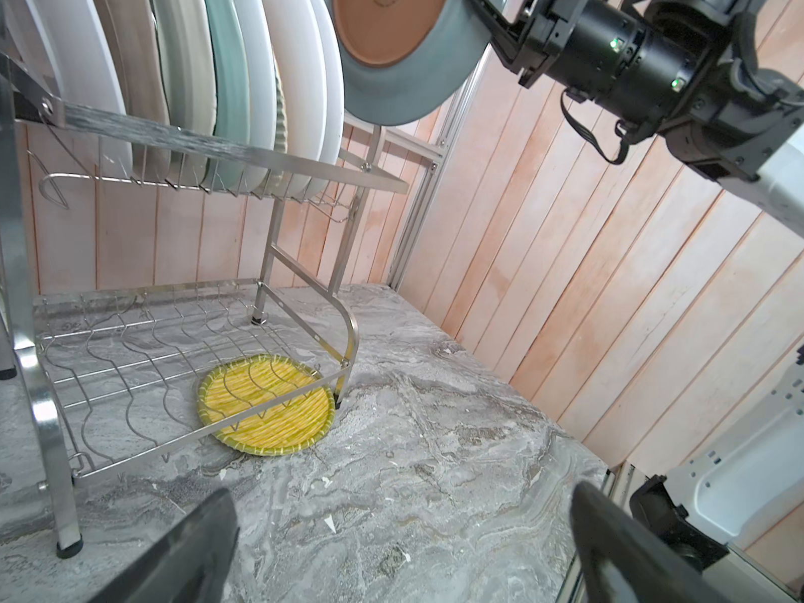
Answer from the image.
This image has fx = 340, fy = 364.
Measured against the claw, the white plate near (x=293, y=26) lies left.
To center on the yellow woven plate near (x=246, y=382), the arm must translate left.
Moving straight along its axis, the tool tip reaches the level of the yellow woven plate near (x=246, y=382) after 13.0 inches.
The axial distance from the jaws to the white plate near (x=293, y=26) is 10.3 inches.
